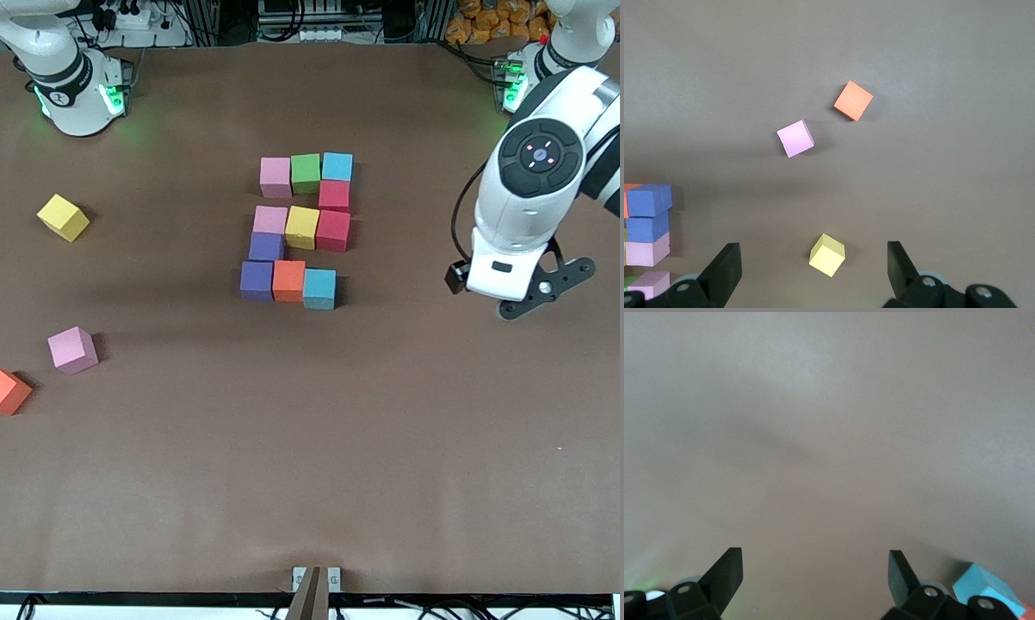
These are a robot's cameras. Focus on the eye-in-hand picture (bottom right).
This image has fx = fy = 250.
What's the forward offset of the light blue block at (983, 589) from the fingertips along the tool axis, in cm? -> ~18.9 centimetres.
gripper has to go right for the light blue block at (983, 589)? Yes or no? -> Yes.
